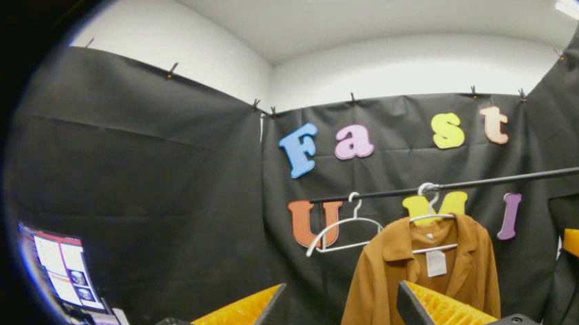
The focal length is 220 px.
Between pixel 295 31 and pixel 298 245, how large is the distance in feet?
6.931

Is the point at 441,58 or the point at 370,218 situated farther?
the point at 441,58

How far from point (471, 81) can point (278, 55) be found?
191.0 centimetres

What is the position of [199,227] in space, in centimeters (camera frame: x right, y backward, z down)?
(-41.3, -88.3, 30.0)

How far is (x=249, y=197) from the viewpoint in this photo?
1.165 metres

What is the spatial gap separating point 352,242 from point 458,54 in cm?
190.8

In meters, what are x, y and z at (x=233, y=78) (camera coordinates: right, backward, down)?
(-0.546, -1.810, -0.846)

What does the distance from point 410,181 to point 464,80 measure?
113.2cm

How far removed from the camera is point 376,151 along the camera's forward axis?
1.071 meters

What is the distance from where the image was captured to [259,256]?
1081 mm

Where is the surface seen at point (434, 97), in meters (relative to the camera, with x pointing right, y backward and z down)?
(0.767, -1.002, -0.450)

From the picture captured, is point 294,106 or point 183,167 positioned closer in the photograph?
point 183,167

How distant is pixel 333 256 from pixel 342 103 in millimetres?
976

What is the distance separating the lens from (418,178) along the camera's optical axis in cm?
92.9

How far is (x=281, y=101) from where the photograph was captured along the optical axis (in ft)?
6.598

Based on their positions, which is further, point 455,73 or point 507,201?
point 455,73

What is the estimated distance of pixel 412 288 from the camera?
108 millimetres

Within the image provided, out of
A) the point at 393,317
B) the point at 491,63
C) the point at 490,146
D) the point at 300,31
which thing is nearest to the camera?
the point at 393,317

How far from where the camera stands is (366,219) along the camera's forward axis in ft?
3.156

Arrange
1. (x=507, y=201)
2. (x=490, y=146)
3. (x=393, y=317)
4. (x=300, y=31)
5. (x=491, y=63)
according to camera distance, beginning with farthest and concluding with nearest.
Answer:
1. (x=300, y=31)
2. (x=491, y=63)
3. (x=490, y=146)
4. (x=507, y=201)
5. (x=393, y=317)

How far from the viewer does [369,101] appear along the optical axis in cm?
118.4

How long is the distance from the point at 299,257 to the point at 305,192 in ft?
1.344

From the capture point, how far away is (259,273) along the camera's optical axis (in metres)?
1.035
